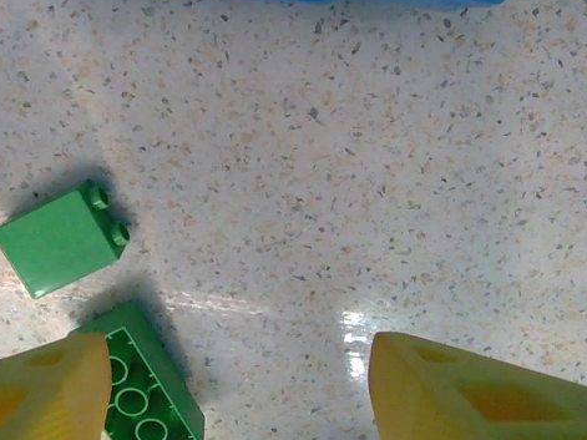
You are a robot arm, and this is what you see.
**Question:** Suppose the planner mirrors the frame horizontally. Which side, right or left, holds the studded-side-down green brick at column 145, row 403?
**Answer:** right

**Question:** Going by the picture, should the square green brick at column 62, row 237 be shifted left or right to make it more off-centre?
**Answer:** left

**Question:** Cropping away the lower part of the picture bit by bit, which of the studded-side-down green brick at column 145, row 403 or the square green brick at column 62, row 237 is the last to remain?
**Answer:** the square green brick

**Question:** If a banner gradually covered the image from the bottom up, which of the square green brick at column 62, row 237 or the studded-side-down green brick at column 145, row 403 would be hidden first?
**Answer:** the studded-side-down green brick

